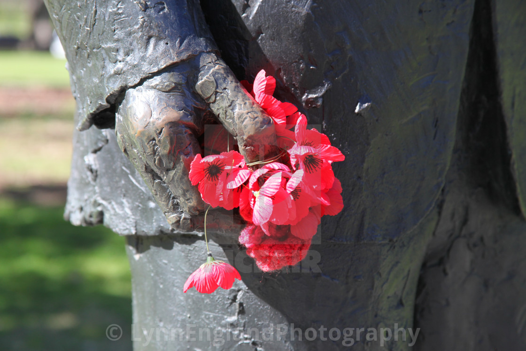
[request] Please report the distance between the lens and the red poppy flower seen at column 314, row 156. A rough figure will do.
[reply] That's 0.89 m.
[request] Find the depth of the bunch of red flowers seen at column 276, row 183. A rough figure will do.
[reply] Roughly 0.87 m.
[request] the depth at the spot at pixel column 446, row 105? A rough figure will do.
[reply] 1.02 m or so.
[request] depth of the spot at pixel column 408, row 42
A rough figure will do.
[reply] Approximately 0.98 m.
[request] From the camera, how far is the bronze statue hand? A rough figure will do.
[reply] The camera is 0.89 m from the bronze statue hand.
